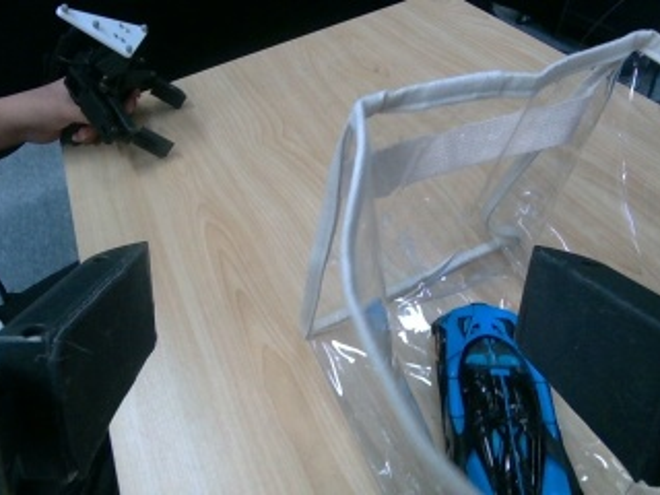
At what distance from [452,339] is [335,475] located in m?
0.119

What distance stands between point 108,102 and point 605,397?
19.54 inches

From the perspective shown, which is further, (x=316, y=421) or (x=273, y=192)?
(x=273, y=192)

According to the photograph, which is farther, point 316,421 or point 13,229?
point 13,229

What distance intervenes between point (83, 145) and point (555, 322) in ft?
1.858

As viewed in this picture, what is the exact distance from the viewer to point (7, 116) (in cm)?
45.1

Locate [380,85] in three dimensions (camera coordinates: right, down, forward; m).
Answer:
(0.061, -0.200, 0.560)

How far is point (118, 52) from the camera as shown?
0.432m

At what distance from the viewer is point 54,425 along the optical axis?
0.060 metres

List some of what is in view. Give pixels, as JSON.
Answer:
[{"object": "clear bag", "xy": [473, 194]}]

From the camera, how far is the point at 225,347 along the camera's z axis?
344 millimetres

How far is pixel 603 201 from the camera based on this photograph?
0.419m

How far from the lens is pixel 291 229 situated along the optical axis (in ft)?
1.365

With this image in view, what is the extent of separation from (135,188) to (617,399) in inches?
18.66

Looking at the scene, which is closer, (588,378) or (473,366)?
(588,378)

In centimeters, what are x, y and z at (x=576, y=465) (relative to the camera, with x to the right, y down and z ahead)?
(14.9, 13.3, 28.6)

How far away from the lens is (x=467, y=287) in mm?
368

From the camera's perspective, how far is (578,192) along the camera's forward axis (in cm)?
42.6
